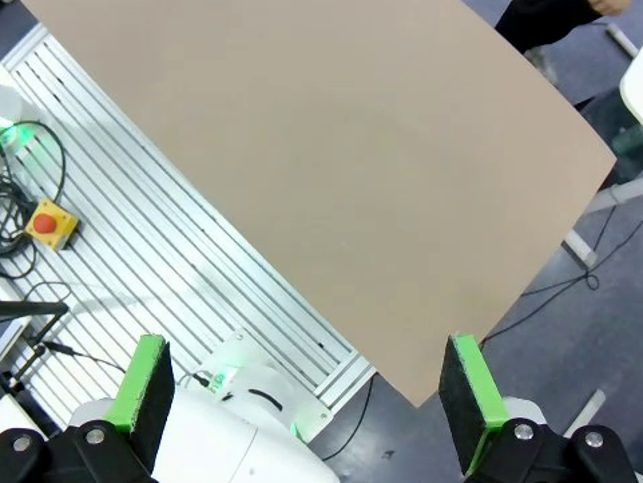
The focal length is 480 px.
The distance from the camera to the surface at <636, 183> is 114cm.
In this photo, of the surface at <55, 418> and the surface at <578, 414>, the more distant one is the surface at <578, 414>.
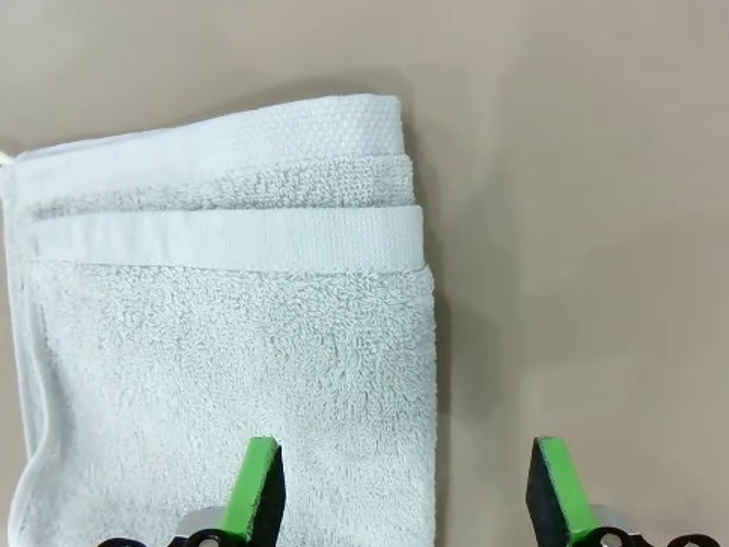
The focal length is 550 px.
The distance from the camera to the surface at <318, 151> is 16cm.
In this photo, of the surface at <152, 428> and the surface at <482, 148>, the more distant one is the surface at <152, 428>.
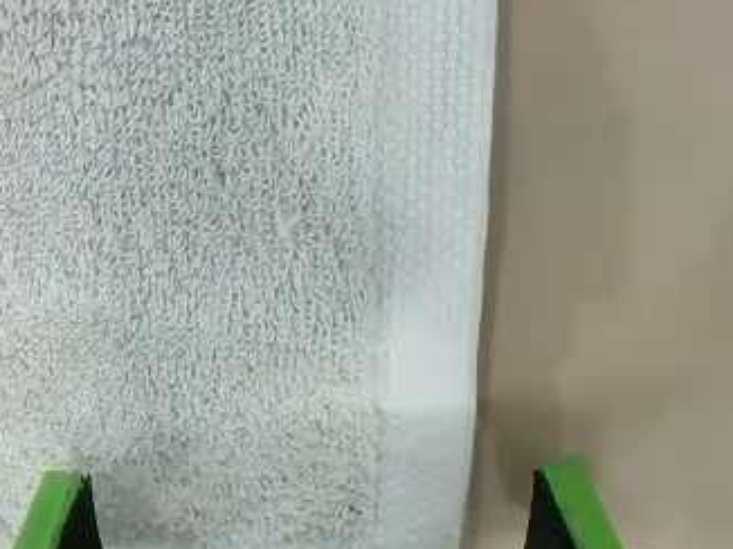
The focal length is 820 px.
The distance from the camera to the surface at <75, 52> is 12cm.
